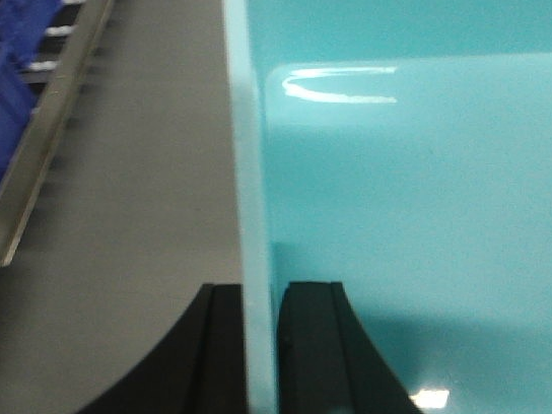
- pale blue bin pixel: 437,204
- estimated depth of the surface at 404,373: 6.8 in
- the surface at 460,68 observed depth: 8.1 in
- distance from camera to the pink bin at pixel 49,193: not in this picture
